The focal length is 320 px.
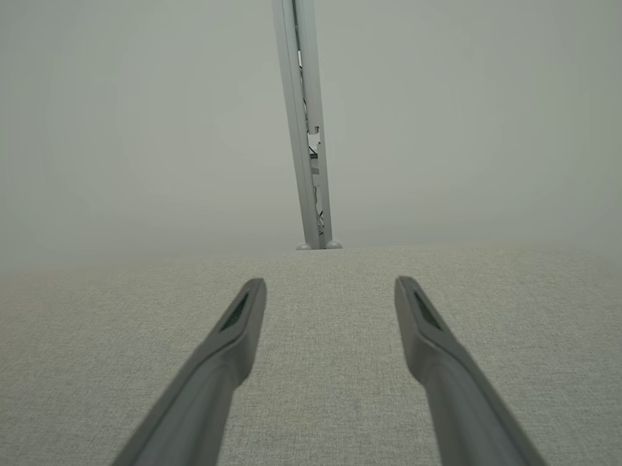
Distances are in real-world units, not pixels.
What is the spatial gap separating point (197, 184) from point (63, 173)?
317 mm

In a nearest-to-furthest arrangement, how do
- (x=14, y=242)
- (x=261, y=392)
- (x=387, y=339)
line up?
(x=261, y=392), (x=387, y=339), (x=14, y=242)

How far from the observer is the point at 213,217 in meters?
0.77

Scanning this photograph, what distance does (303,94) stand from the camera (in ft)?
2.14

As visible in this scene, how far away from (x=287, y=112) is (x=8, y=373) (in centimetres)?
57.5

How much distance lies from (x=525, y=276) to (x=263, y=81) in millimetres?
561

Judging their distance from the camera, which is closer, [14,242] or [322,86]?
[322,86]

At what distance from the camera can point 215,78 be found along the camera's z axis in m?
0.65

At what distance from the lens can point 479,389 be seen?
0.06m

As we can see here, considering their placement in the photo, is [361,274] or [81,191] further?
[81,191]

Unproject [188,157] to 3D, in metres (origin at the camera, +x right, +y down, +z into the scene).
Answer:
(-0.263, -0.162, 0.714)

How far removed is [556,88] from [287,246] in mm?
628

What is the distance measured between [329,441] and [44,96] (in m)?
0.86

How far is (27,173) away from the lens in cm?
76.5

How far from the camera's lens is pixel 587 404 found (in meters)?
0.20

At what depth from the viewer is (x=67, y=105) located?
69.6 cm

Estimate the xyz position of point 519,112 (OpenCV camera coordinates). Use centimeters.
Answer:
(40.1, -23.2, 61.0)

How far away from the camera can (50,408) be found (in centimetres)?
23.9

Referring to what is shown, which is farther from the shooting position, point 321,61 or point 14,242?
point 14,242

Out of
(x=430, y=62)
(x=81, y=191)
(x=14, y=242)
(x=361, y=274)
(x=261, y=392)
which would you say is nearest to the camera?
(x=261, y=392)

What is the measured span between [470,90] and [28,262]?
114.9 cm

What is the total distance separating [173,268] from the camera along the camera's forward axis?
45.1cm

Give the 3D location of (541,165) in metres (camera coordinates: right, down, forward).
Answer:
(0.475, -0.140, 0.642)
